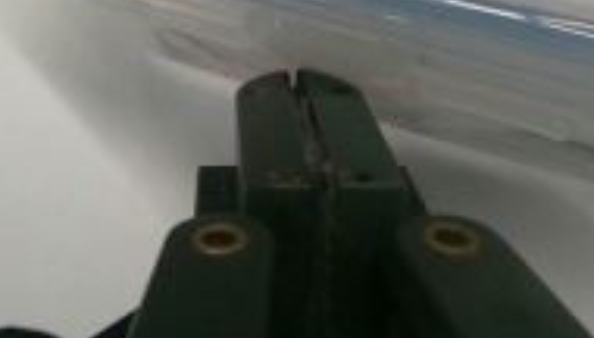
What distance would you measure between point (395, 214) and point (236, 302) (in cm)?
2.5

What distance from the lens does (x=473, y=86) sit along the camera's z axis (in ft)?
0.310

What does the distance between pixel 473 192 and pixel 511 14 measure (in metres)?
0.043

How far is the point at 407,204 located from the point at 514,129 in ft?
0.103

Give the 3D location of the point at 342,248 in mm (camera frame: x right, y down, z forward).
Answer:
(5, 9, 80)

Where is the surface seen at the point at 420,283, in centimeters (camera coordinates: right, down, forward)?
(1.1, 1.0, 6.7)

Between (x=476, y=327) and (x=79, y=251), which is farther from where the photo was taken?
(x=79, y=251)

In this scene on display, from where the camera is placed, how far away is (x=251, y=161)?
85 mm

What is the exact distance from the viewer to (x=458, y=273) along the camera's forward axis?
0.068 metres

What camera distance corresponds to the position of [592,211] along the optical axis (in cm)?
10.9

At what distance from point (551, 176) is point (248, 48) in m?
0.054

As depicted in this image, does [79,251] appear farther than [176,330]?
Yes

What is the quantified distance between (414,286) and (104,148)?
0.088 meters

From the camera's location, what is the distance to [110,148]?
137mm

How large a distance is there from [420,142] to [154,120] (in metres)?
0.053

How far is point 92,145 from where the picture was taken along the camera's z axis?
142mm

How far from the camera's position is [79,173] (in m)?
0.141

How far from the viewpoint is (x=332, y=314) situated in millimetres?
82

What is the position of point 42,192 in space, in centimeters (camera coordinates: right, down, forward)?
(-5.4, 0.5, 14.0)

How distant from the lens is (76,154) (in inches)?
5.62
